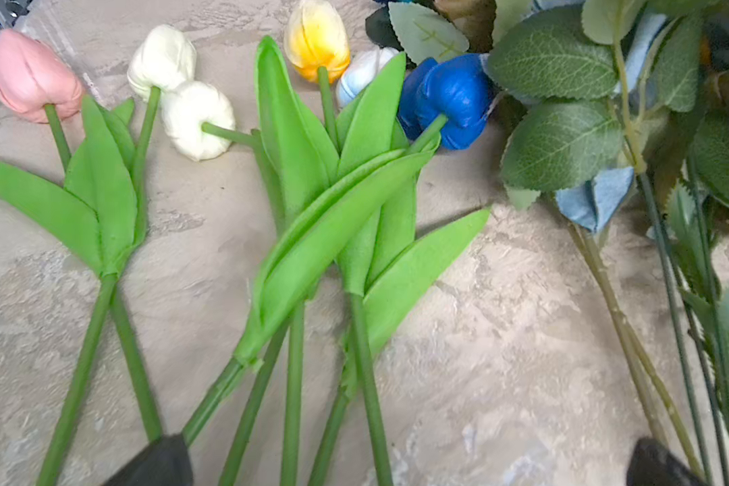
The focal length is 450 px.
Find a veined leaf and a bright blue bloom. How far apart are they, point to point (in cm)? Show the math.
Veined leaf: pixel (547, 61), depth ≈ 16.2 cm
Bright blue bloom: pixel (449, 87), depth ≈ 19.3 cm
Difference in the image plane ≈ 3.2 cm
Depth difference = 19.3 - 16.2 = 3.1 cm
Straight-line distance = sqrt(difference in the image plane^2 + depth difference^2) = sqrt(3.2^2 + 3.1^2) = 4.5 cm
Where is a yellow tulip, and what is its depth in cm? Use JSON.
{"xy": [314, 34], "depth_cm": 23.1}
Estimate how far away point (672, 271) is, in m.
0.186
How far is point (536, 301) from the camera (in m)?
0.195
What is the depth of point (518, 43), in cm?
17.0
